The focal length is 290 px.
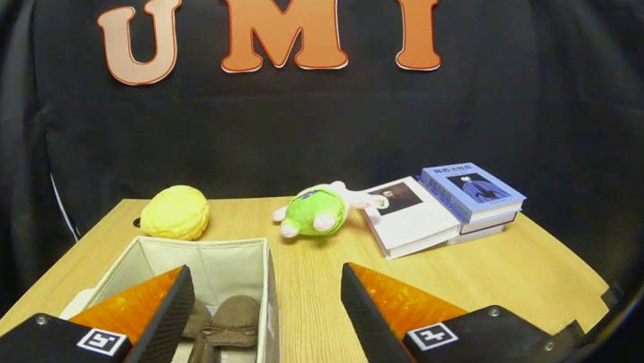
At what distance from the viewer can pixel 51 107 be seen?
0.639 meters

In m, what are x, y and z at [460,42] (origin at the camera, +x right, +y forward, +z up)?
(0.471, 0.757, 0.476)

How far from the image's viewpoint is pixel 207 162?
813 mm

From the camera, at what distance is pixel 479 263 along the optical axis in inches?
19.24

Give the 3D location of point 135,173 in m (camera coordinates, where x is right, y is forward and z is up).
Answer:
(-0.591, 0.801, 0.015)

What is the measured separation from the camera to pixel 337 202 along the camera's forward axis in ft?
1.857

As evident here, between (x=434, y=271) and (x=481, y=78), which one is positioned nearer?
(x=434, y=271)

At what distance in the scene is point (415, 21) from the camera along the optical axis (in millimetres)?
716

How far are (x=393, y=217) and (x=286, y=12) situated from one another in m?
0.646

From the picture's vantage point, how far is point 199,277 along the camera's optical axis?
36.6cm

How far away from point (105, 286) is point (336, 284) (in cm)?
35.7

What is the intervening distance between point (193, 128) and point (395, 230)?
61.8 centimetres

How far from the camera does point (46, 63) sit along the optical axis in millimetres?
572

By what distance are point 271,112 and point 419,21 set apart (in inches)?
21.83

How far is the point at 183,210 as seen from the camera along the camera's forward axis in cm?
54.7

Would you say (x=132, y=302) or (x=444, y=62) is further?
(x=444, y=62)

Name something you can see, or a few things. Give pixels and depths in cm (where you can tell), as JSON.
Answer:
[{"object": "open beige fabric storage box", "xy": [258, 262]}, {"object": "yellow round plush", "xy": [175, 211], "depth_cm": 53.9}, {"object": "wooden table", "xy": [517, 270]}]

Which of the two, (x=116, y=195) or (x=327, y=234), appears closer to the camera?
(x=327, y=234)
